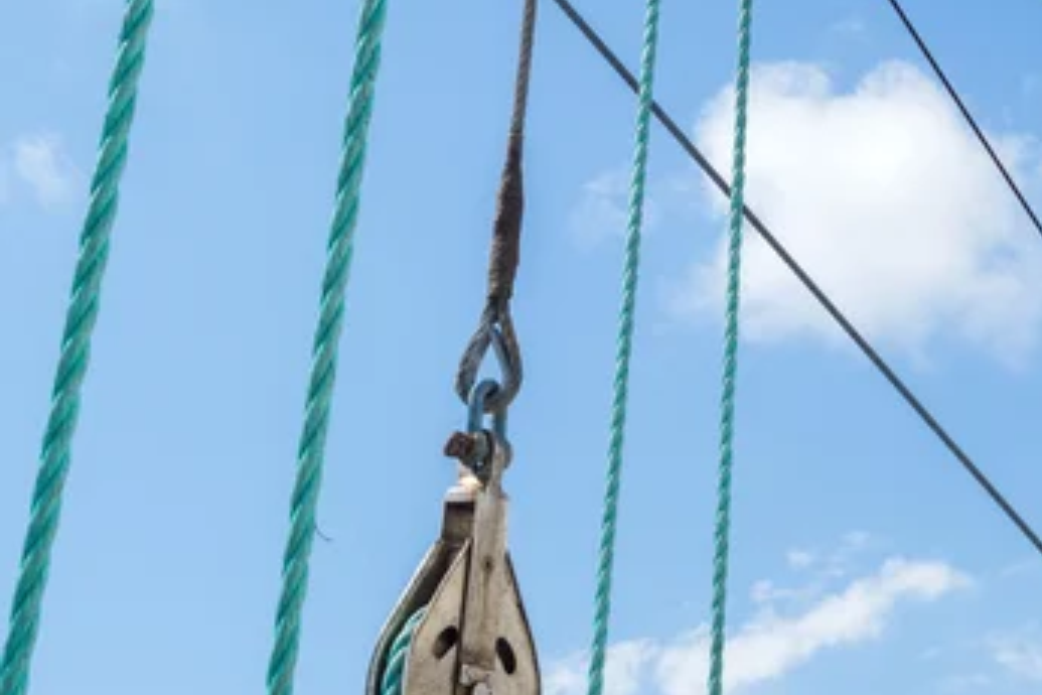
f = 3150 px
Estimate the distance between the camera and the metal pulley block at (463, 642). -> About 2.16m from the camera.
How far does the camera sit from the rope loop at (505, 361)? -> Roughly 2.25m from the viewpoint.
Please estimate how far the rope loop at (505, 361) lies from the metal pulley block at (463, 642). -> The distance is about 0.21m.
